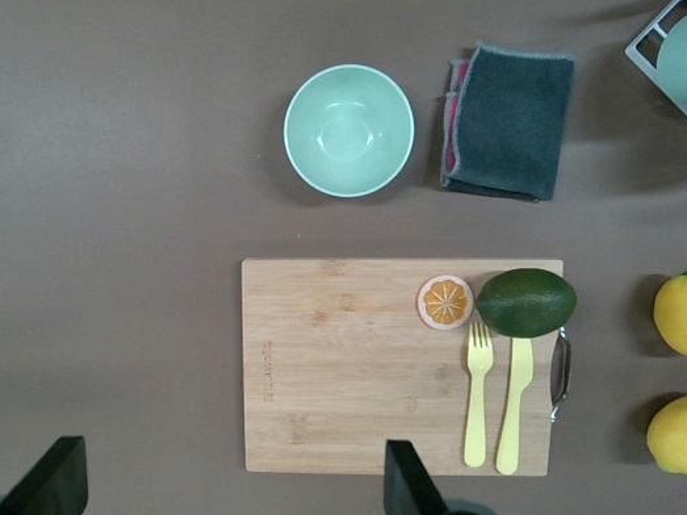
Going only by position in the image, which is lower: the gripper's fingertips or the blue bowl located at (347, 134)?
the gripper's fingertips

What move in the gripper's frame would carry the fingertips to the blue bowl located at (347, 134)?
right 88 millimeters, up 152 millimeters, forward 368 millimeters

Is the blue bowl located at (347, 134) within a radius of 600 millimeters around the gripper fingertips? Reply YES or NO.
YES

